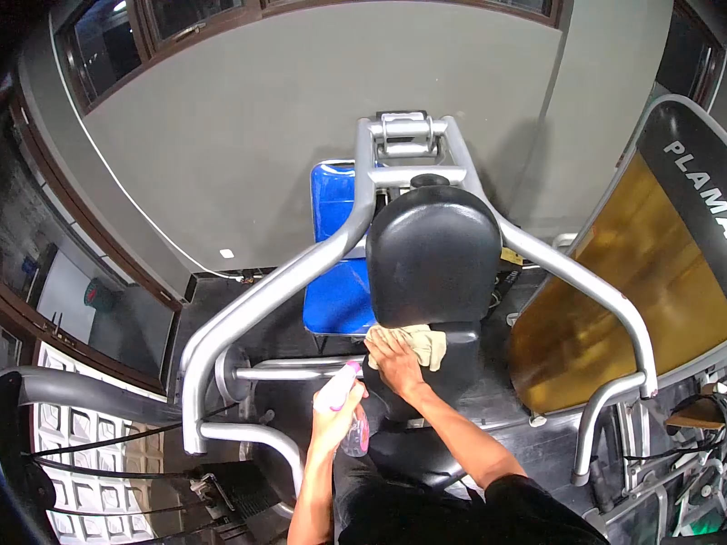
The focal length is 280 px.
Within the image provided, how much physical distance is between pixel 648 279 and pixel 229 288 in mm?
2322

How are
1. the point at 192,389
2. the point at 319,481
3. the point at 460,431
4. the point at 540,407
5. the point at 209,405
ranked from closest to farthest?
the point at 319,481
the point at 460,431
the point at 192,389
the point at 209,405
the point at 540,407

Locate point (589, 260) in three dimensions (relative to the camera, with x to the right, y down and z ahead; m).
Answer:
(0.789, -0.050, 0.741)

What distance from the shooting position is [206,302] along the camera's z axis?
1.748 m

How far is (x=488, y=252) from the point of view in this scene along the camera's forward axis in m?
0.440

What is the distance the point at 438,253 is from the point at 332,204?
85.7cm

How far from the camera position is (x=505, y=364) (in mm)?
1317

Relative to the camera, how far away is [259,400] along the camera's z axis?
1306 millimetres

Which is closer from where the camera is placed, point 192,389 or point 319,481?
point 319,481

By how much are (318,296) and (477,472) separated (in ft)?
2.819

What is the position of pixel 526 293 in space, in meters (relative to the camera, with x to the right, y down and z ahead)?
(1.042, 0.131, 1.572)

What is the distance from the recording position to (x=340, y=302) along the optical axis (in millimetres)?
1067

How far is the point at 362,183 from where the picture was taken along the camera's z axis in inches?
23.51

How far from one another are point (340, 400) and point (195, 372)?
1.025 feet

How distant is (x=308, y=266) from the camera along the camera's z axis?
52.4 centimetres

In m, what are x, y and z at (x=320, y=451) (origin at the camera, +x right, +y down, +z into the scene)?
(-0.066, 0.251, 0.333)

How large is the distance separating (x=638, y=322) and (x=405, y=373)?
0.546m

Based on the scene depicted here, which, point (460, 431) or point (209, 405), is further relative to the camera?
point (209, 405)

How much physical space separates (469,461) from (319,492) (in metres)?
0.245

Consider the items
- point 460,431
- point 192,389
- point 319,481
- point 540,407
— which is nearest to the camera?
point 319,481

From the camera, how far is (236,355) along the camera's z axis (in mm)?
1112

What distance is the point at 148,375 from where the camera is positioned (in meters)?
1.344

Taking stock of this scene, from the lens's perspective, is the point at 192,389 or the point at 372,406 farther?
the point at 372,406
